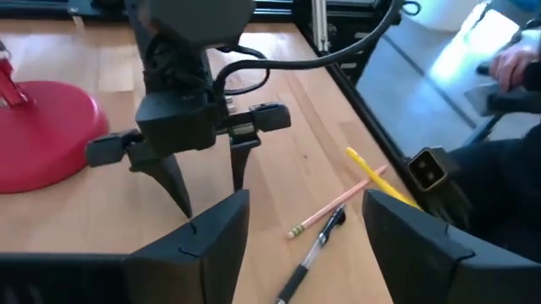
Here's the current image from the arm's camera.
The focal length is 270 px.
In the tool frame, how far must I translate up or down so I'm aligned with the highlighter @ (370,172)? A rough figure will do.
93 millimeters down
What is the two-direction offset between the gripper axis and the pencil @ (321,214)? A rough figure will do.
48 millimeters right, 125 millimeters down
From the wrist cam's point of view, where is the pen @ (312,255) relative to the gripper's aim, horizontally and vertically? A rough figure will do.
32 millimeters right, 148 millimeters down
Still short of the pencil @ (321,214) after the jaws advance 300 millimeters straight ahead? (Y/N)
N
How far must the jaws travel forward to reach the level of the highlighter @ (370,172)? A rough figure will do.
240 millimeters
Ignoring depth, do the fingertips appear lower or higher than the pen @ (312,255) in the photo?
higher
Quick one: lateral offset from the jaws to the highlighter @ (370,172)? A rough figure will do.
120 millimeters right
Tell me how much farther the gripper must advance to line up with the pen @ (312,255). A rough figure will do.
144 millimeters
